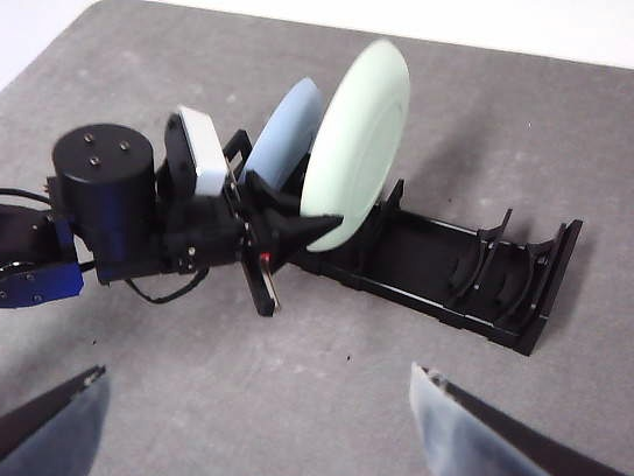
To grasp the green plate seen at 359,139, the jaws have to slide right.
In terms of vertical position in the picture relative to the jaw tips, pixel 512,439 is further down.
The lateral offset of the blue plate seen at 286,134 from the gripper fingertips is 16 mm right.
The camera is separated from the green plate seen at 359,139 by 404 mm.
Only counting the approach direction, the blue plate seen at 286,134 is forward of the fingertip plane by 398 mm.
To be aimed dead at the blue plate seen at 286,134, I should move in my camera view up.
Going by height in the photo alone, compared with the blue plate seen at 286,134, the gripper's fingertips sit lower.
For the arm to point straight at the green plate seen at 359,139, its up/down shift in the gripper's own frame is 26 mm up.
